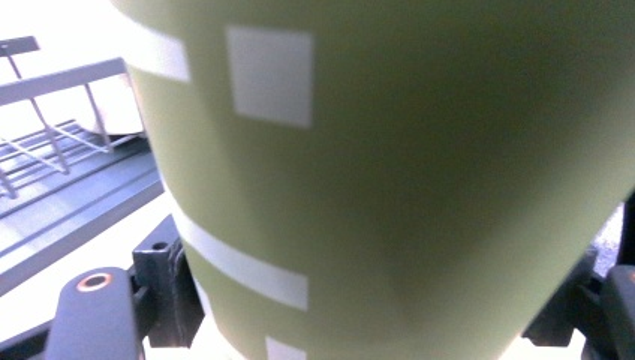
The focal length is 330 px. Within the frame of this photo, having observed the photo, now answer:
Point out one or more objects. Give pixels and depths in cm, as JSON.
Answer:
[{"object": "green bottle", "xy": [390, 180], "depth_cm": 3.8}, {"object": "basket", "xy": [62, 167], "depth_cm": 19.2}]

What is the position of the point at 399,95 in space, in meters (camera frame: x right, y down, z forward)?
(0.008, -0.009, 0.033)

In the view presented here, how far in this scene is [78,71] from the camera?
0.17m

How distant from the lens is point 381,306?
0.05 metres

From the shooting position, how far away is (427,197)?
3.8cm

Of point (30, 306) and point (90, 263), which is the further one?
point (90, 263)

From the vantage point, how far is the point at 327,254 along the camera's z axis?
0.148ft

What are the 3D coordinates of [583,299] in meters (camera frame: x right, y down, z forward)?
(0.056, 0.025, 0.068)

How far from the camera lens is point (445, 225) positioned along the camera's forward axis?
0.133ft

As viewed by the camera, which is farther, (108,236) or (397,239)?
(108,236)

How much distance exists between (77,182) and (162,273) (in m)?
0.20

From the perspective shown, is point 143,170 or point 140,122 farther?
point 143,170

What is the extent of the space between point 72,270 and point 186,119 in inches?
8.08

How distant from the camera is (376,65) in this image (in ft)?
0.10

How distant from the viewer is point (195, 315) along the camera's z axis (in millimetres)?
79

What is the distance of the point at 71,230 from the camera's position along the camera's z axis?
197 millimetres
